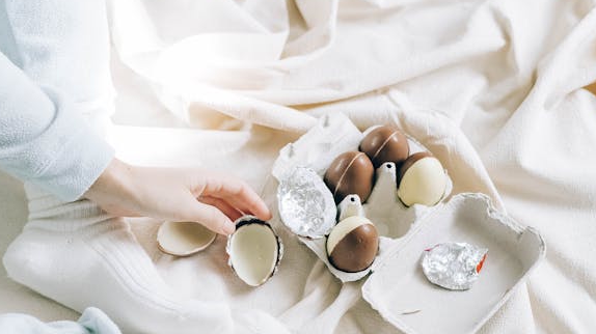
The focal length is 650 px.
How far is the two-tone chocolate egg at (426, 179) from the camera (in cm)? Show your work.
Edges: (423, 152), (423, 206)
Actual span ≈ 5.6 cm
Apparent span = 206 - 152 = 54 px
Depth = focal length · actual span / apparent span = 650 · 5.6 / 54 = 67.4 cm
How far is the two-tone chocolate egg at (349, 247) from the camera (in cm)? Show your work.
Edges: (352, 215), (352, 273)
Actual span ≈ 5.7 cm
Apparent span = 273 - 215 = 58 px
Depth = focal length · actual span / apparent span = 650 · 5.7 / 58 = 63.9 cm
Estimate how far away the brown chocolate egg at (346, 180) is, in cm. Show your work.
Edges: (362, 152), (362, 202)
Actual span ≈ 5.2 cm
Apparent span = 202 - 152 = 50 px
Depth = focal length · actual span / apparent span = 650 · 5.2 / 50 = 67.6 cm
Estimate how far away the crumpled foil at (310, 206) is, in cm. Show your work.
Edges: (306, 167), (306, 238)
Actual span ≈ 7.4 cm
Apparent span = 238 - 167 = 71 px
Depth = focal length · actual span / apparent span = 650 · 7.4 / 71 = 67.7 cm
